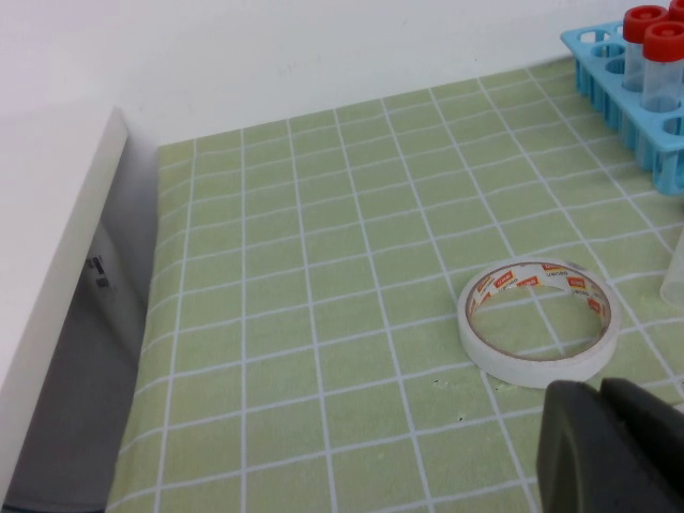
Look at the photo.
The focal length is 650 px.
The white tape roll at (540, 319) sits 42.2 cm from the camera.
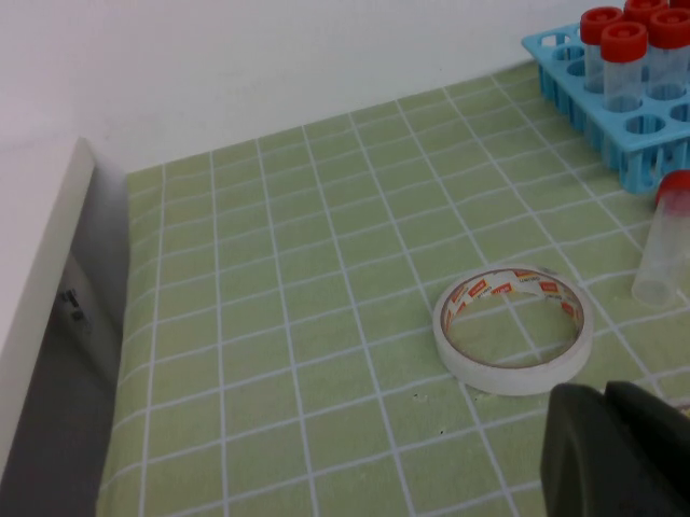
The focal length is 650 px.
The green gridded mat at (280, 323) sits 47.3 cm from the camera.
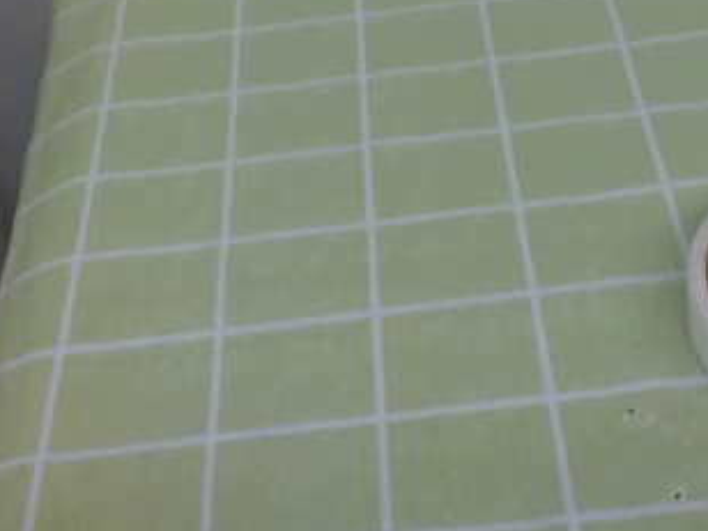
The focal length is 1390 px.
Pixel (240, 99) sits 53.2 cm from the camera.
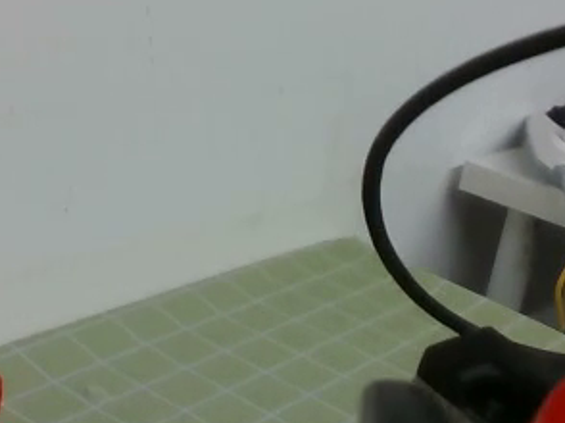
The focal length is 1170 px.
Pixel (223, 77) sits 80.5 cm from the camera.
